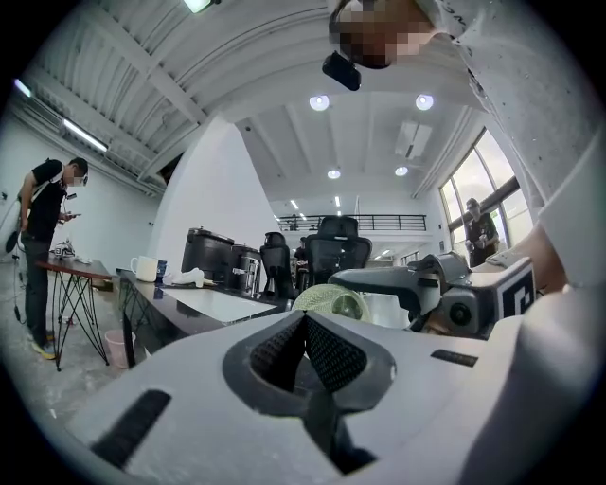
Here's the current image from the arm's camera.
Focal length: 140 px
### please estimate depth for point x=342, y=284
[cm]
16.7 centimetres

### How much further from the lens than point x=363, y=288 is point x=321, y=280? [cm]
94.2 centimetres

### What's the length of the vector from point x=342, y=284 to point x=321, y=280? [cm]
96.8 centimetres

